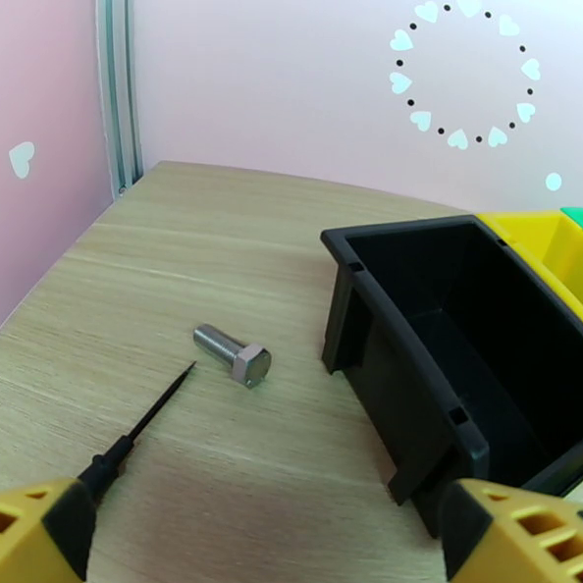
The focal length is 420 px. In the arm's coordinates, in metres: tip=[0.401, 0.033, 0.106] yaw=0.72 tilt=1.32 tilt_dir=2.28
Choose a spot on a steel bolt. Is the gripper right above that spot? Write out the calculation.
Steel bolt: pixel (232, 355)
Spot straight below the gripper: (259, 577)
Offset right in the image ~ -0.017 m
Offset up in the image ~ 0.122 m
Image right, in the arm's axes = (cos(yaw), sin(yaw)) = (cos(0.72), sin(0.72)) = (0.752, 0.659)
Image up, in the arm's axes = (-sin(yaw), cos(yaw)) = (-0.659, 0.752)
Move = offset right * image right + offset up * image up = -0.017 * (0.752, 0.659) + 0.122 * (-0.659, 0.752) = (-0.093, 0.081) m
Goal = tip + move = (0.401, 0.033) + (-0.093, 0.081) = (0.308, 0.114) m
Length of the move = sqrt((-0.093)**2 + 0.081**2) = 0.123 m
Lined up (within 0.02 m)? 0.123 >= 0.02, so no
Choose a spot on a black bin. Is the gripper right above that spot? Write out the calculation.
Black bin: pixel (378, 384)
Spot straight below the gripper: (259, 577)
Offset right in the image ~ 0.059 m
Offset up in the image ~ 0.088 m
Image right, in the arm's axes = (cos(yaw), sin(yaw)) = (cos(0.72), sin(0.72)) = (0.752, 0.659)
Image up, in the arm's axes = (-sin(yaw), cos(yaw)) = (-0.659, 0.752)
Move = offset right * image right + offset up * image up = 0.059 * (0.752, 0.659) + 0.088 * (-0.659, 0.752) = (-0.014, 0.105) m
Goal = tip + move = (0.401, 0.033) + (-0.014, 0.105) = (0.387, 0.138) m
Length of the move = sqrt((-0.014)**2 + 0.105**2) = 0.106 m
Lined up (within 0.02 m)? 0.106 >= 0.02, so no
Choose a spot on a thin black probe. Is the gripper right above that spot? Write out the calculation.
Thin black probe: pixel (124, 448)
Spot straight below the gripper: (259, 577)
Offset right in the image ~ -0.070 m
Offset up in the image ~ 0.063 m
Image right, in the arm's axes = (cos(yaw), sin(yaw)) = (cos(0.72), sin(0.72)) = (0.752, 0.659)
Image up, in the arm's axes = (-sin(yaw), cos(yaw)) = (-0.659, 0.752)
Move = offset right * image right + offset up * image up = -0.070 * (0.752, 0.659) + 0.063 * (-0.659, 0.752) = (-0.094, 0.001) m
Goal = tip + move = (0.401, 0.033) + (-0.094, 0.001) = (0.307, 0.034) m
Length of the move = sqrt((-0.094)**2 + 0.001**2) = 0.094 m
Lined up (within 0.02 m)? 0.094 >= 0.02, so no
